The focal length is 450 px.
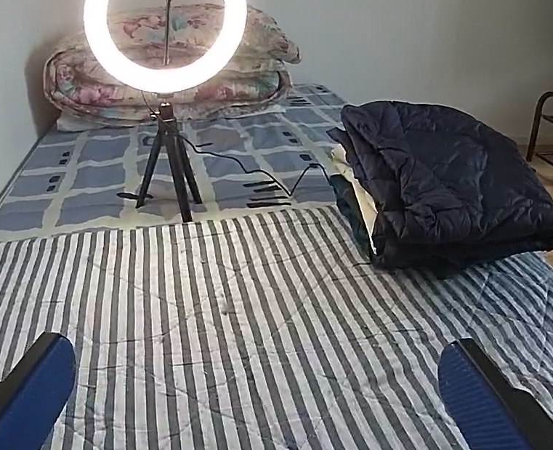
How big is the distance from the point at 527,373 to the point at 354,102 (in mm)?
1572

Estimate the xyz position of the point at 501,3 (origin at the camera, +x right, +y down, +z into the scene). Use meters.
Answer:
(1.101, -1.051, 1.762)

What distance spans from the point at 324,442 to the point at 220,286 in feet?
0.912

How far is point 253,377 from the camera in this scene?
1.532 feet

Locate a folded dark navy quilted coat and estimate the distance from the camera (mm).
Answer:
(451, 198), 568 mm

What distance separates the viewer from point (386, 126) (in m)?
0.703

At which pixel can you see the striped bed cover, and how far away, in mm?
(251,372), 473 mm

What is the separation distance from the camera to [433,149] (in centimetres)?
65.5

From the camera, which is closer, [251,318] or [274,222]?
[251,318]

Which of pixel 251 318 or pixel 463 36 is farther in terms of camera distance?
pixel 463 36

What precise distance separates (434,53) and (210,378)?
1.847m

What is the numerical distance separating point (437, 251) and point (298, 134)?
2.350ft

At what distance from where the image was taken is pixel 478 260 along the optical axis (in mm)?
595

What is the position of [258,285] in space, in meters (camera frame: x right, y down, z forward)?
(-0.025, 0.084, 0.615)

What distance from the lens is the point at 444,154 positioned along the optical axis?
2.115ft

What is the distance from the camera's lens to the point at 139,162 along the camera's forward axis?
1.021 meters

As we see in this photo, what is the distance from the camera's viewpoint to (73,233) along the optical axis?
73.5cm

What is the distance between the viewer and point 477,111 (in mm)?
2029

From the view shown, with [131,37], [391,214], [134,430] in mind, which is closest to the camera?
[134,430]

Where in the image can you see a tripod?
(166, 16)
